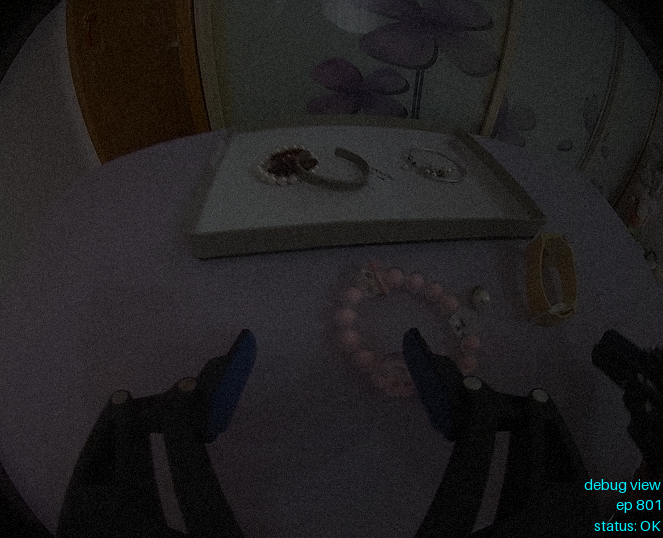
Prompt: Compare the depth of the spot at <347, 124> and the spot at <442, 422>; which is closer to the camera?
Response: The spot at <442, 422>

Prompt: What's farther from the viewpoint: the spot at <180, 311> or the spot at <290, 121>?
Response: The spot at <290, 121>

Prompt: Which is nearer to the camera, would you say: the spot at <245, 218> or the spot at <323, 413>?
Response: The spot at <323, 413>

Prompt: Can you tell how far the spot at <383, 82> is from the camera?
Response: 53.1 cm

